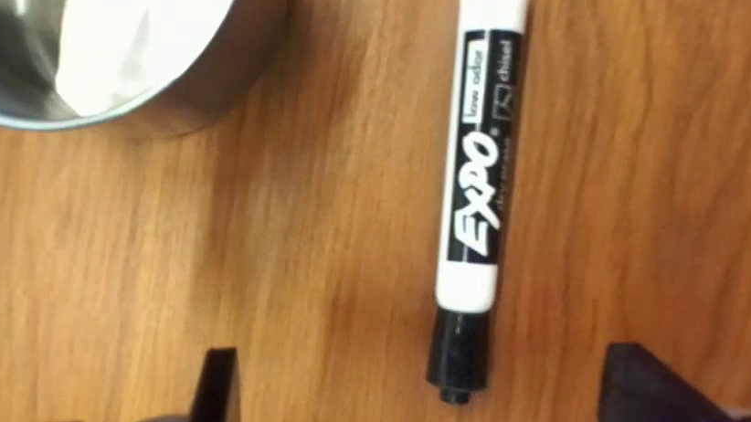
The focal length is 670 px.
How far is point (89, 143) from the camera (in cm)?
21.9
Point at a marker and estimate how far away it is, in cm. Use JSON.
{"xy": [495, 128], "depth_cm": 18.3}
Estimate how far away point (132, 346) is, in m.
0.226
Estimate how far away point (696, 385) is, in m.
0.200
